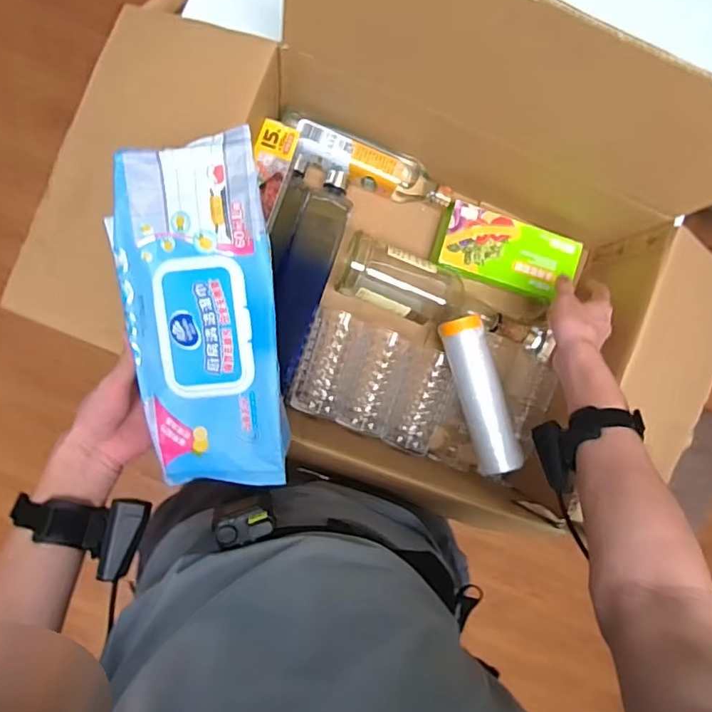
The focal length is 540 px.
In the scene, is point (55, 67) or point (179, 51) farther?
point (55, 67)

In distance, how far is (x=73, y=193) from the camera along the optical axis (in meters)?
0.602

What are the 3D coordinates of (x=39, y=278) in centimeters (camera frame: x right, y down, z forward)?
(-35.1, -8.6, 59.0)

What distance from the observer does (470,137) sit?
0.699m

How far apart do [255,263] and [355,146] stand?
327mm

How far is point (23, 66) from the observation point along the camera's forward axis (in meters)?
1.438

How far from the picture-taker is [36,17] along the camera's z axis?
146.8cm

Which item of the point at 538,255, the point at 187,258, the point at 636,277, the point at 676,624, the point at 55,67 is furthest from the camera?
the point at 55,67

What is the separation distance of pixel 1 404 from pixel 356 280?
1.324 metres

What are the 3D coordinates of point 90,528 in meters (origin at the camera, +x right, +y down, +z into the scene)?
(-0.238, 0.155, 0.477)

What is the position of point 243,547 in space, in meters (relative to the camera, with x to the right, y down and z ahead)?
(-0.099, 0.167, 0.467)

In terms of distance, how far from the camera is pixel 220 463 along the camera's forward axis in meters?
0.472

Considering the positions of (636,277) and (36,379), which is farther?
(36,379)

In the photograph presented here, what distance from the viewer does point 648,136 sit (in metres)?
0.554

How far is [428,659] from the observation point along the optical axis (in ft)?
1.186

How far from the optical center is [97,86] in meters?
0.597

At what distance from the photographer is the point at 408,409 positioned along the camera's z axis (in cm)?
72.6

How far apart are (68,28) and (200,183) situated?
148.1 cm

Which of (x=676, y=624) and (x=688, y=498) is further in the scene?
(x=688, y=498)

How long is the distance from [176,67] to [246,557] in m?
0.531

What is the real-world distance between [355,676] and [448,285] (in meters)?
0.524

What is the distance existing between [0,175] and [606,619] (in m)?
1.711

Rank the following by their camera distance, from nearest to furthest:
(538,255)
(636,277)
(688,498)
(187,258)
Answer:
(187,258), (636,277), (538,255), (688,498)
